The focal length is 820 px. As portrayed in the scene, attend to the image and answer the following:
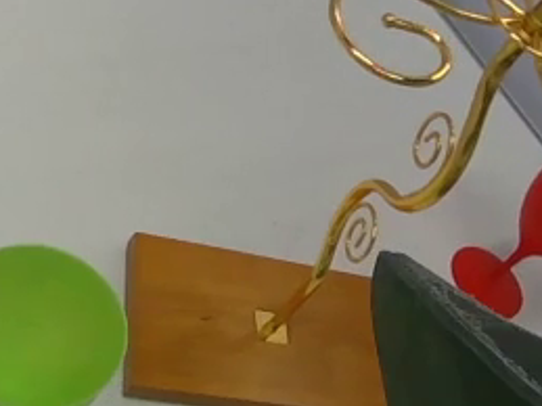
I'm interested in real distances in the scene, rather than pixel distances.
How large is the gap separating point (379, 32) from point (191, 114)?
307 mm

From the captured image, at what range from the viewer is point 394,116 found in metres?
0.85

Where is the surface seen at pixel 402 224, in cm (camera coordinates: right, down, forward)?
(11.9, 1.9, 76.3)

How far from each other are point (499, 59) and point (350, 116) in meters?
0.41

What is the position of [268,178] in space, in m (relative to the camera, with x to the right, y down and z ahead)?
(-0.003, -0.021, 0.718)

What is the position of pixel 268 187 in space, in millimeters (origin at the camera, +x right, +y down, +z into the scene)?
(-3, -14, 713)

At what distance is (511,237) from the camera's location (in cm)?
82.1

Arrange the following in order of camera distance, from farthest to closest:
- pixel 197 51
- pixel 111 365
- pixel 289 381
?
pixel 197 51, pixel 289 381, pixel 111 365

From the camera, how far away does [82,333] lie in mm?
400

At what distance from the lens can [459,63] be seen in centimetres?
97.1

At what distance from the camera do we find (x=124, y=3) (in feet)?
2.53

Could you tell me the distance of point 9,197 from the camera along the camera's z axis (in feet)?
1.93

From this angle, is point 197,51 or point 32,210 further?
point 197,51

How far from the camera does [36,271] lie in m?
0.39

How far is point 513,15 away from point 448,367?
1.055 feet

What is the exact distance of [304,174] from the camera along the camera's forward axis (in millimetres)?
743

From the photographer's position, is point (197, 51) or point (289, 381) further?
point (197, 51)

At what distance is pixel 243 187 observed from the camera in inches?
27.55

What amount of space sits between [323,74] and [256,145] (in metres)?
0.15

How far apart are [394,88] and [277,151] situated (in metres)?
0.20

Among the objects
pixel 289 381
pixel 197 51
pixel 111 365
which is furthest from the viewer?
pixel 197 51

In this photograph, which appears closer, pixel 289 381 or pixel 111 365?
pixel 111 365

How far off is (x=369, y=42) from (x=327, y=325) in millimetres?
400
